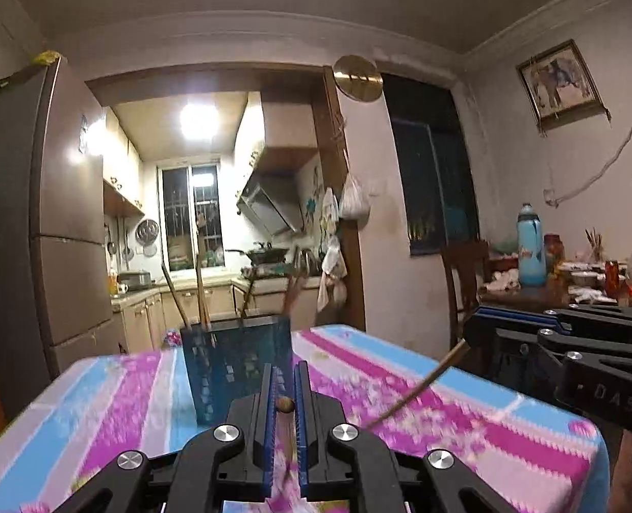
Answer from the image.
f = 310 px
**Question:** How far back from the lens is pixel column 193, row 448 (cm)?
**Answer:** 6.5

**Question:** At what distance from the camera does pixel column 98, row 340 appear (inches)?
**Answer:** 38.8

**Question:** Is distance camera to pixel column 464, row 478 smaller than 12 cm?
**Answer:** Yes.

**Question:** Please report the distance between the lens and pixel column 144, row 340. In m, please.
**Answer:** 1.990

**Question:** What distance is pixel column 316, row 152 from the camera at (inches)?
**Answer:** 82.1

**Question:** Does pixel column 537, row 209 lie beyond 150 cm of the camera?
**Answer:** Yes.

